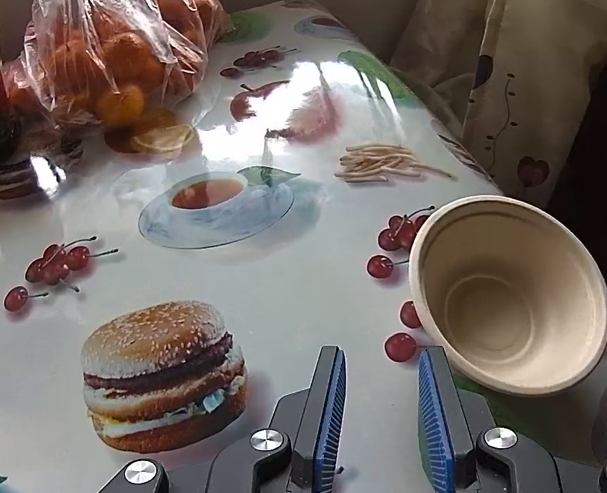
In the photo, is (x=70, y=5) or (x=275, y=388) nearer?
(x=275, y=388)

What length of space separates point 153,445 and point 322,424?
0.147m

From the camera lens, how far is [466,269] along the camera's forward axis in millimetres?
261

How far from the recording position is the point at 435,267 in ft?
0.789

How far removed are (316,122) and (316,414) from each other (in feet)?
0.984

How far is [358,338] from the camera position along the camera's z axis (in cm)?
24.2

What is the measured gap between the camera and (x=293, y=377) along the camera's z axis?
0.223m

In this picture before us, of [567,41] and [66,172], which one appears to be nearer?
[66,172]

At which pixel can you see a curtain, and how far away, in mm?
[531,2], 354 mm

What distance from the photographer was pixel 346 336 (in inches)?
9.53

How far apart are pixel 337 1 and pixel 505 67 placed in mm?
289

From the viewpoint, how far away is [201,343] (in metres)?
0.229

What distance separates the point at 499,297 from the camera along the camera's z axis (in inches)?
10.19

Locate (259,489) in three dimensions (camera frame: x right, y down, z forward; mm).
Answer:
(-10, 46, 71)

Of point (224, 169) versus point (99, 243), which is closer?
point (99, 243)

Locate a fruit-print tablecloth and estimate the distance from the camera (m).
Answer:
(246,274), 0.260 m

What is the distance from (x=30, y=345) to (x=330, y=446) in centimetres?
21.3

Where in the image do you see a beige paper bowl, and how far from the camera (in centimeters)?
(510,297), 25.8 centimeters

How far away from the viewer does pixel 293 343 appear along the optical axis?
236 millimetres

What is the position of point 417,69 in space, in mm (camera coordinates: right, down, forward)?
(182, -299, 638)
